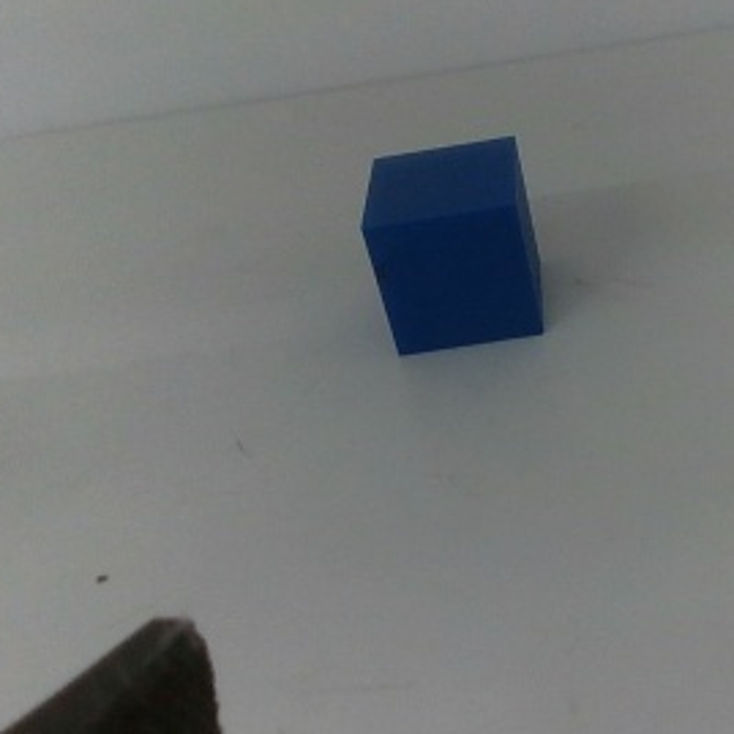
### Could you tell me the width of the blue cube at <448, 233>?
approximately 0.053 metres

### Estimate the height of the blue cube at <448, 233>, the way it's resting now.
approximately 0.051 metres

